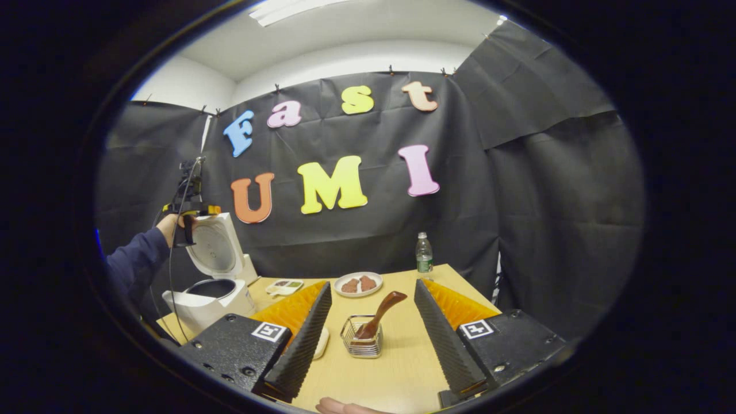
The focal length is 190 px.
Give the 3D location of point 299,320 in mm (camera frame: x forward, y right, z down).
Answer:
(83, -40, 71)

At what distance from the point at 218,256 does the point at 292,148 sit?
28.96 inches

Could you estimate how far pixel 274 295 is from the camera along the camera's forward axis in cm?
62.7

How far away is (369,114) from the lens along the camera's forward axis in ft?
3.120

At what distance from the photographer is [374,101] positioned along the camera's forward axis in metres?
0.962

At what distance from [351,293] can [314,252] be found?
0.398m

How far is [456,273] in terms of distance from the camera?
0.659 metres

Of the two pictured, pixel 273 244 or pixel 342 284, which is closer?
pixel 342 284

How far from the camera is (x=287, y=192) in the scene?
912 millimetres

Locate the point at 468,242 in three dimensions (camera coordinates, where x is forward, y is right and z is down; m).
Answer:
(0.886, 0.536, 0.195)

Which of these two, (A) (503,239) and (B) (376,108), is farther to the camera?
(B) (376,108)

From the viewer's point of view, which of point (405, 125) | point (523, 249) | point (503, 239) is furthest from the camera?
point (405, 125)

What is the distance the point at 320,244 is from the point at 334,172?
0.434 meters

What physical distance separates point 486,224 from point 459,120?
0.712 m

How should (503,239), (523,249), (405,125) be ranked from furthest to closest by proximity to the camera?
(405,125)
(503,239)
(523,249)

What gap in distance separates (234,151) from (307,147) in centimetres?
49.2

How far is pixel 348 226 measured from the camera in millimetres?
930

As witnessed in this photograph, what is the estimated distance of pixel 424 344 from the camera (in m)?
0.309

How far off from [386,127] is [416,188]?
0.432 m

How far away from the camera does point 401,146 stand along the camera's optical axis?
0.939 meters

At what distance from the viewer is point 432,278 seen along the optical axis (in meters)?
0.644

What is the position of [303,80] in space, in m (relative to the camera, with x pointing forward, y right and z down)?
(0.937, -0.476, -1.059)

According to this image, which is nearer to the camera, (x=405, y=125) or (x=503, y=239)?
(x=503, y=239)
